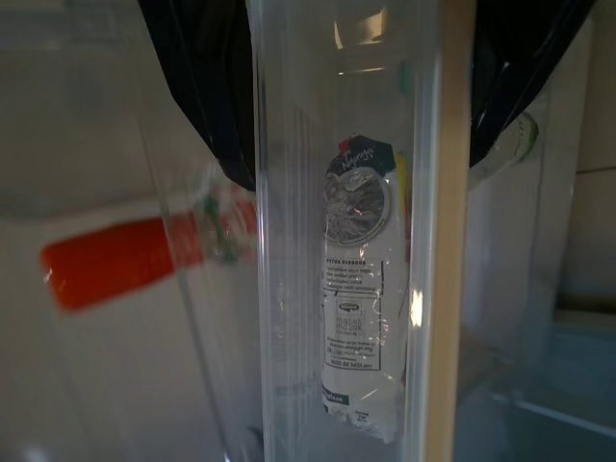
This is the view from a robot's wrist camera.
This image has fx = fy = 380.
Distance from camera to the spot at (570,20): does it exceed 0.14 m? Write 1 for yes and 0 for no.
0
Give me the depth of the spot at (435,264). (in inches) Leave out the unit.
3.3
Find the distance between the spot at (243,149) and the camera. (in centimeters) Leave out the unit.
8.8
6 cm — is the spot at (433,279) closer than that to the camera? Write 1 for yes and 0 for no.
0
